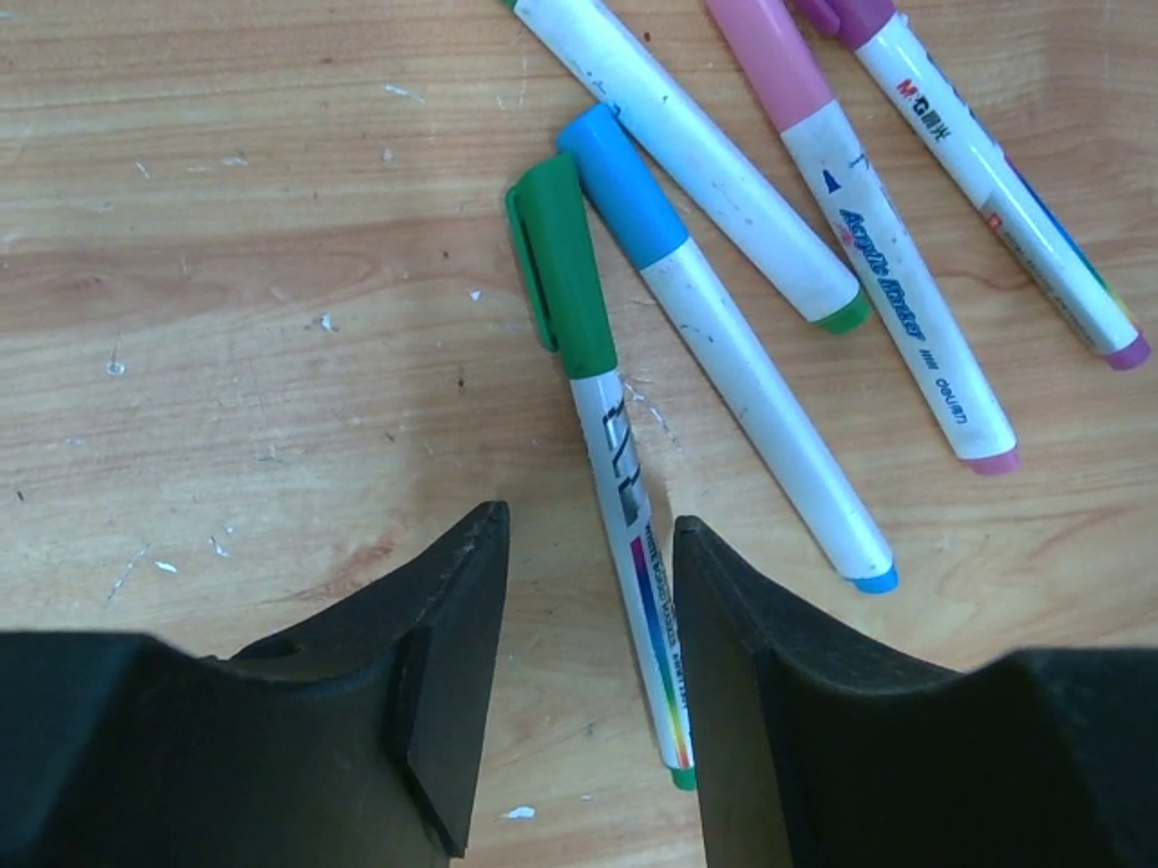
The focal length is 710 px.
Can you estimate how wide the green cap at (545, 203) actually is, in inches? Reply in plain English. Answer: My estimate is 0.6 in.
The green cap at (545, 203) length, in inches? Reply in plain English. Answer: I make the green cap at (545, 203) about 1.6 in.
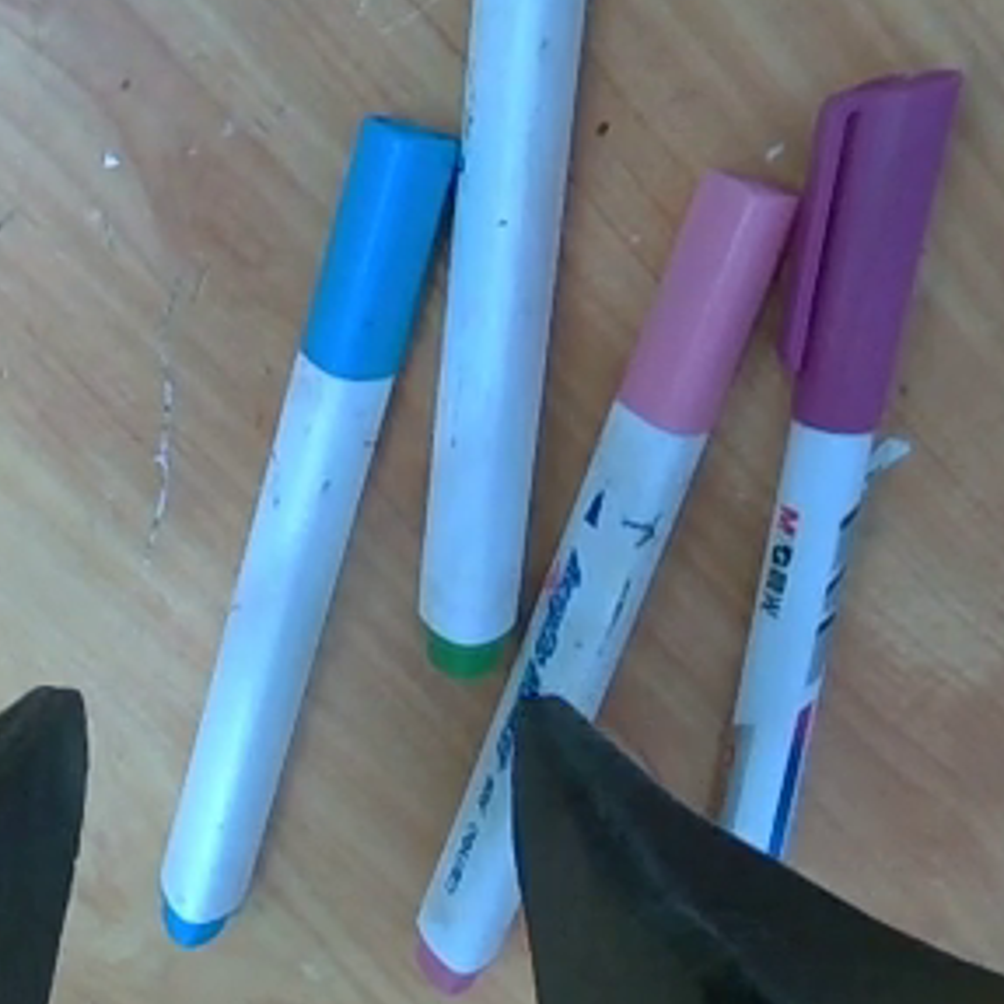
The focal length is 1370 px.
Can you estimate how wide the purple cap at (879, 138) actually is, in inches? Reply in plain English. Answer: My estimate is 0.6 in.
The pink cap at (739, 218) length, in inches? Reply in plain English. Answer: I make the pink cap at (739, 218) about 1.2 in.
